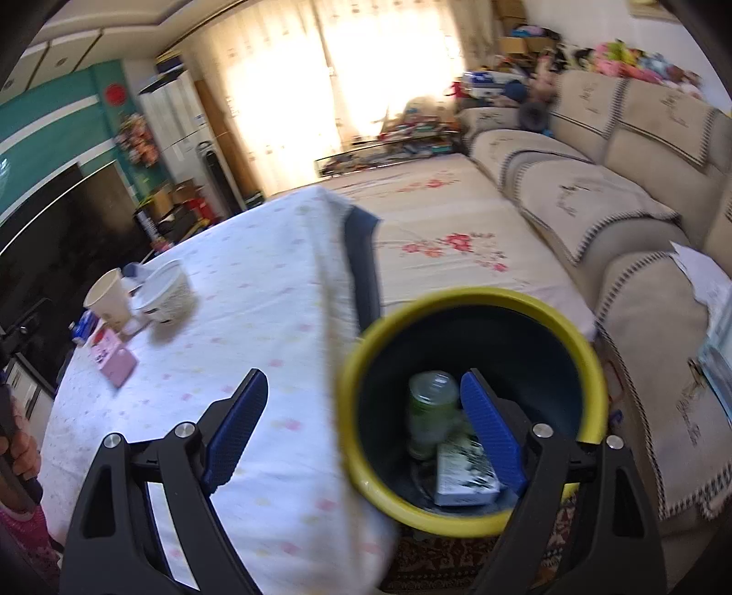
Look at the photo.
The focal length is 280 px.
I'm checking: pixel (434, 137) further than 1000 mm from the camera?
yes
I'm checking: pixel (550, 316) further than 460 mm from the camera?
no
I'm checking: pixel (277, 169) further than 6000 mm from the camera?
no
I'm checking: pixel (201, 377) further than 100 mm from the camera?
yes
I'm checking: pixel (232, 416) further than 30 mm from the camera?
yes
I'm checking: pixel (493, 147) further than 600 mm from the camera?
yes
